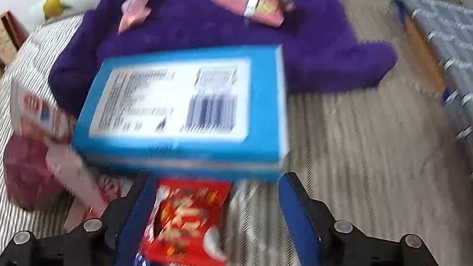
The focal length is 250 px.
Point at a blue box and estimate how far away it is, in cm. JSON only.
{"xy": [183, 107], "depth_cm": 16.5}
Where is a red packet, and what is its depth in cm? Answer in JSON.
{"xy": [187, 223], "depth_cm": 15.8}
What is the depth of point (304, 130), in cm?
20.6
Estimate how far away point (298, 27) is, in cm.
27.5
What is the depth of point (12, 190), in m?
0.15
